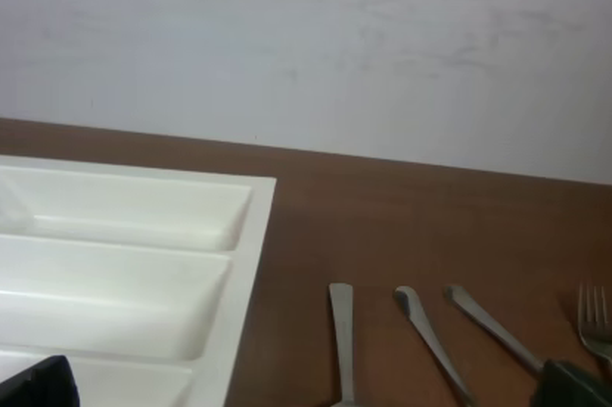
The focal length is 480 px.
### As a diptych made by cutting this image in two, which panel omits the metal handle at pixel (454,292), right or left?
Left.

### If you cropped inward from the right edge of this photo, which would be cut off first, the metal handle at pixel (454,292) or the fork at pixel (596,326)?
The fork.

